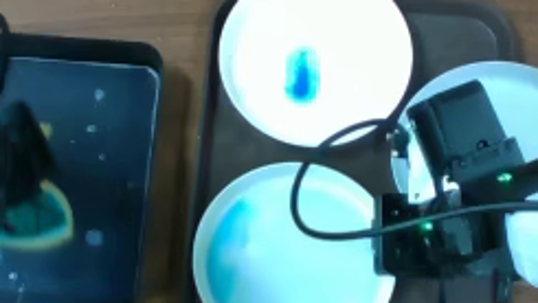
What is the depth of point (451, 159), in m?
0.730
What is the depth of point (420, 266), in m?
0.815
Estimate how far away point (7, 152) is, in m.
0.734
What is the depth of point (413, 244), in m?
0.816
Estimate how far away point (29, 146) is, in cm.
76.8
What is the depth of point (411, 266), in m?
0.813
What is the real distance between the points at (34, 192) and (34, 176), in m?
0.023
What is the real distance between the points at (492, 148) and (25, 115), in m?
0.351
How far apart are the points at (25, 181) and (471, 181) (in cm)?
33.3
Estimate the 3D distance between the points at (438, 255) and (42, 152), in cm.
31.8
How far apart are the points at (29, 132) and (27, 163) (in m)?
0.024
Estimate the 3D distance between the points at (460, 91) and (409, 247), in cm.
15.4
